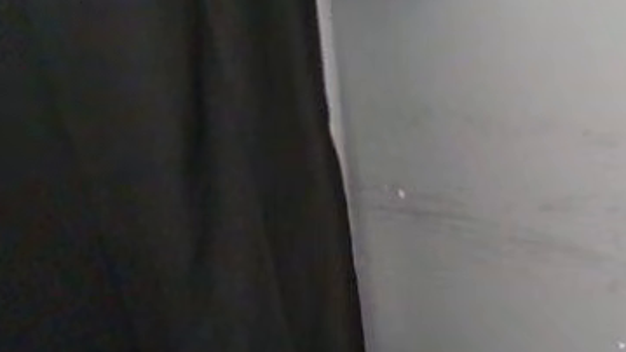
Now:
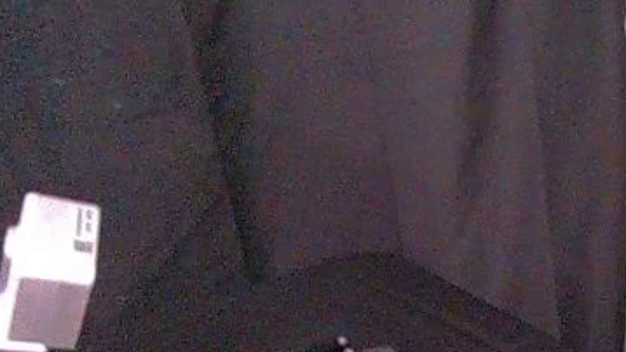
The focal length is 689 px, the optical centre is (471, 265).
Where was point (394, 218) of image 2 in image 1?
[128, 320]
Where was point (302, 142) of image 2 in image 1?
[15, 258]
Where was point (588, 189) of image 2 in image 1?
[316, 276]
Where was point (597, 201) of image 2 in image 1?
[325, 286]
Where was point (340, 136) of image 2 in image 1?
[58, 249]
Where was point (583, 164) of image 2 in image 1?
[308, 255]
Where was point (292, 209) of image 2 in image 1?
[10, 325]
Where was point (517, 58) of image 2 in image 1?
[234, 164]
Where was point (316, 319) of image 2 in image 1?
out of view
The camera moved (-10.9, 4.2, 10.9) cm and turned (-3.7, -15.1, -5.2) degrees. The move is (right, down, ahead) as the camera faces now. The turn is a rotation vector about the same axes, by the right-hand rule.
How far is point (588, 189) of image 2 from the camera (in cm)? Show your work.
In image 1: (316, 276)
Lens distortion: small
Corrected for the turn = (316, 276) rotated by (3.7, 15.1, 5.2) degrees = (502, 226)
Parallax in x = 502 - 588 = -86 px
Pixels from centre = 502 - 471 = 31 px
Depth = (focal length × move right - pixels from centre × move ahead) / parallax = (689 × (-10.9) - 31 × 10.9) / (-86) = (-7510.1 - 337.9) / (-86) = -7848 / (-86) = 91.3 cm
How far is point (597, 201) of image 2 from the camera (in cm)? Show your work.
In image 1: (325, 286)
Lens distortion: small
Corrected for the turn = (325, 286) rotated by (3.7, 15.1, 5.2) degrees = (509, 236)
Parallax in x = 509 - 597 = -88 px
Pixels from centre = 509 - 471 = 38 px
Depth = (focal length × move right - pixels from centre × move ahead) / parallax = (689 × (-10.9) - 38 × 10.9) / (-88) = (-7510.1 - 414.2) / (-88) = -7924.3 / (-88) = 90.0 cm
